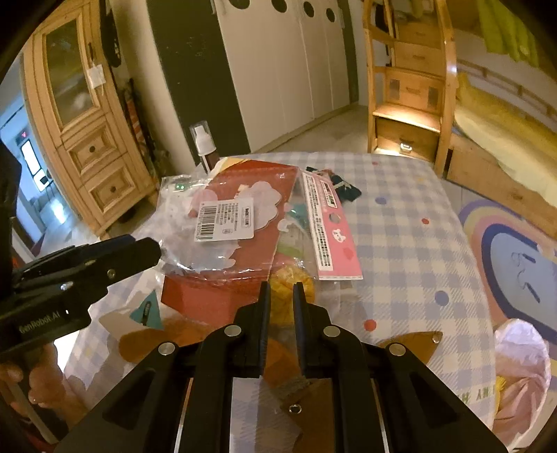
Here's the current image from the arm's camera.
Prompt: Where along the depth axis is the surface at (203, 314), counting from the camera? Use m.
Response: About 0.122 meters

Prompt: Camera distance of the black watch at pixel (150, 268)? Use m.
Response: Not in the image

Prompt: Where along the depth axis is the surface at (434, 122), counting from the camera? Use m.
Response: About 0.869 meters

